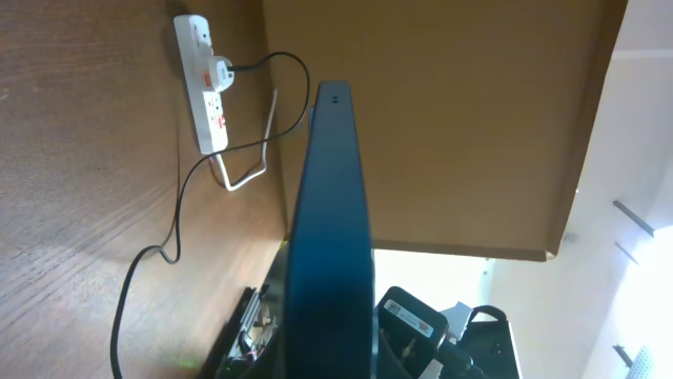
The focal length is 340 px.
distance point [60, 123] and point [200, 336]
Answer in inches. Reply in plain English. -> Between point [60, 123] and point [200, 336], the distance is 15.5 inches.
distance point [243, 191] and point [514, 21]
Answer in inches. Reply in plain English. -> Between point [243, 191] and point [514, 21], the distance is 27.4 inches.
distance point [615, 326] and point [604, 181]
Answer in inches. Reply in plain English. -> Between point [615, 326] and point [604, 181], the distance is 54.1 inches.
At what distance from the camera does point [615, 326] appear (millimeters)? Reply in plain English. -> In this image, the depth of point [615, 326] is roughly 2878 millimeters.
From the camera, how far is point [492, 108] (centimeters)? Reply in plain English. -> Point [492, 108] is at a depth of 81.9 centimeters.
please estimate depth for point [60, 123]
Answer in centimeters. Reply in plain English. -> The camera sees point [60, 123] at a depth of 31.2 centimeters.
